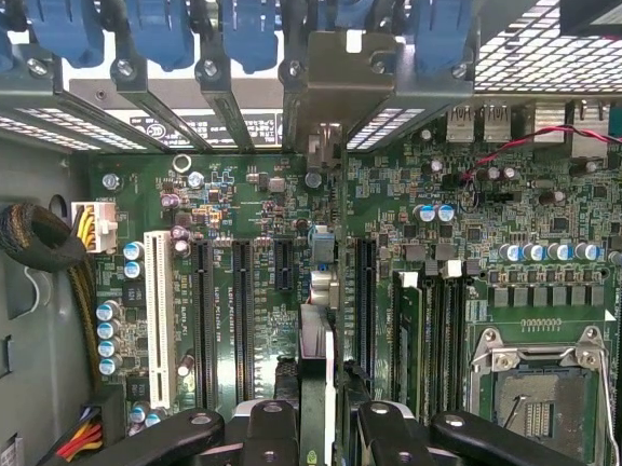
Q1. How far is the gpu at (316, 379) from where the picture was taken?
a: 8.2 centimeters
b: 5.5 centimeters
c: 12.5 centimeters
A1. c: 12.5 centimeters

Q2. Distance from camera: which is greater, the square metal-framed CPU socket at (537, 395) or the spot at (291, 56)?
a: the square metal-framed CPU socket at (537, 395)
b: the spot at (291, 56)
A2. a: the square metal-framed CPU socket at (537, 395)

Q3. depth of the motherboard at (472, 249)
a: 22.1 centimeters
b: 11.6 centimeters
c: 6.1 centimeters
A3. a: 22.1 centimeters

Q4. Distance from the motherboard at (472, 249) to the square metal-framed CPU socket at (537, 395)?
a: 8.7 centimeters
b: 4.5 centimeters
A4. a: 8.7 centimeters

Q5. depth from camera for the spot at (129, 262)
a: 44.3 centimeters
b: 20.5 centimeters
A5. b: 20.5 centimeters

Q6. how far apart the gpu at (316, 379) and the spot at (238, 319)
a: 17.5 centimeters
b: 9.8 centimeters
c: 5.5 centimeters
A6. b: 9.8 centimeters

Q7. How far back from the lens is the spot at (364, 358)?
a: 12.4 centimeters
b: 38.5 centimeters
c: 67.8 centimeters
d: 21.8 centimeters
A7. d: 21.8 centimeters

Q8. The spot at (238, 319) is how far from the camera?
a: 86.0 centimeters
b: 10.7 centimeters
c: 21.5 centimeters
d: 43.0 centimeters
A8. c: 21.5 centimeters

